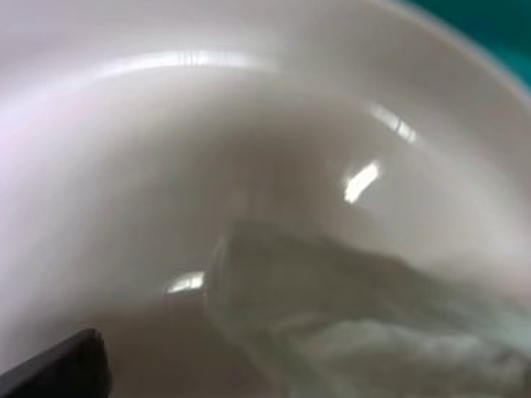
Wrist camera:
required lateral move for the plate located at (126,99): Left
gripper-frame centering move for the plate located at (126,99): Left: 3.9 cm / up: 4.8 cm
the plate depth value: 9.5 cm
